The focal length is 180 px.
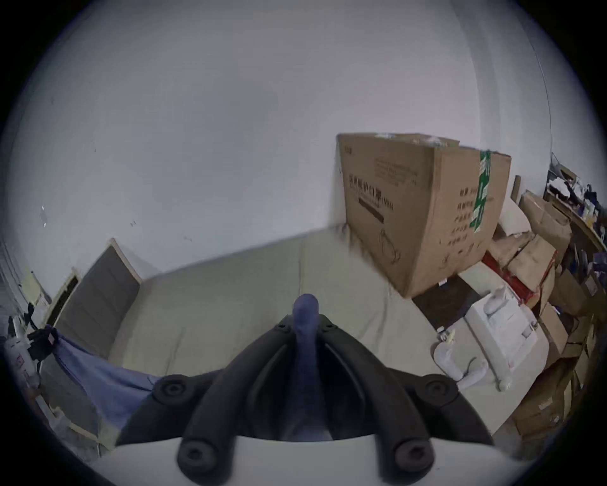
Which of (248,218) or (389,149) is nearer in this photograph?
(389,149)

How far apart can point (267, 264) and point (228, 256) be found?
0.286 metres

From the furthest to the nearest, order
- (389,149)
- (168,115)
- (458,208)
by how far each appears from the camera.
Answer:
1. (168,115)
2. (389,149)
3. (458,208)

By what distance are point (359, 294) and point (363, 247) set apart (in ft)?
0.907

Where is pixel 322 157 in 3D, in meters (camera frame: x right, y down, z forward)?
(0.094, -0.431, 0.830)

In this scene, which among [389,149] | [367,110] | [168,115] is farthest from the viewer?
[367,110]

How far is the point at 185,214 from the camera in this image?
32.60 inches

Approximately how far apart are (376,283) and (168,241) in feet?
3.656

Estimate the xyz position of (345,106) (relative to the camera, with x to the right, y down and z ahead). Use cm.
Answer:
(20.6, -67.0, 69.6)

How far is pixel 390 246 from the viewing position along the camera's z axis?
0.596 metres

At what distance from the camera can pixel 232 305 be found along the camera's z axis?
0.672 m

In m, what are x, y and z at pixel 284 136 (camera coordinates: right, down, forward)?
(-0.089, -0.498, 0.743)

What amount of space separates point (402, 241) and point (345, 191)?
0.504 m

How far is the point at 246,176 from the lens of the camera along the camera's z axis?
0.806m

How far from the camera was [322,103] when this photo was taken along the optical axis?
0.677 meters

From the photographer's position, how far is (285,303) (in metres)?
0.640

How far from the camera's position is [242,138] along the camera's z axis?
2.317 ft

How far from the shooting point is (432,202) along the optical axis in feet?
1.148

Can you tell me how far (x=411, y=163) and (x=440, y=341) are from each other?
52.0 centimetres

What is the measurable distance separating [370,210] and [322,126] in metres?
0.468

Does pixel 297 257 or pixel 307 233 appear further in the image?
pixel 307 233

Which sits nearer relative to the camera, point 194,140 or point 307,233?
point 194,140

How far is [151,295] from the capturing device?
795 millimetres
